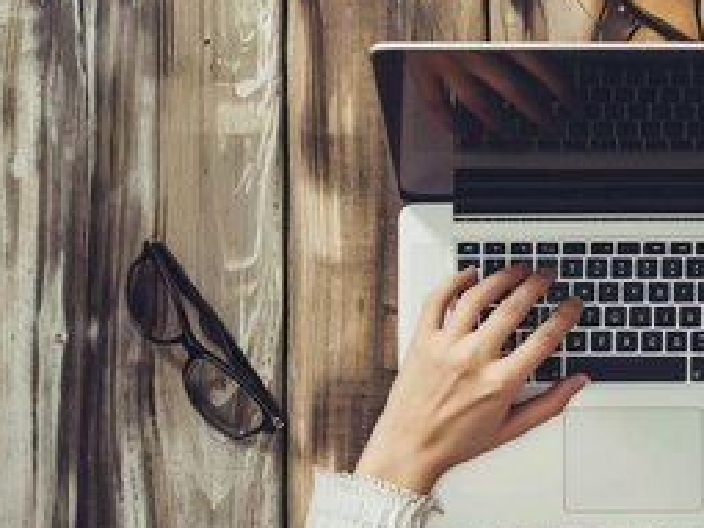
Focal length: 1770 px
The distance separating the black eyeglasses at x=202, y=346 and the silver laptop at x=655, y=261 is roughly 12 in.
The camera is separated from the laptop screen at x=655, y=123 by 42 in.
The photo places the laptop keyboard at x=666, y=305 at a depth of 45 in.
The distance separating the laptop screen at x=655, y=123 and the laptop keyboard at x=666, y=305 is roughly 5 in.
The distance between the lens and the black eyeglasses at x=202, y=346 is 46 in.
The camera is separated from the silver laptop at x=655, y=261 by 45 in.
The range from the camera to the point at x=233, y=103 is 47 in.
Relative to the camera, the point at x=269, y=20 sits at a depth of 47 in.
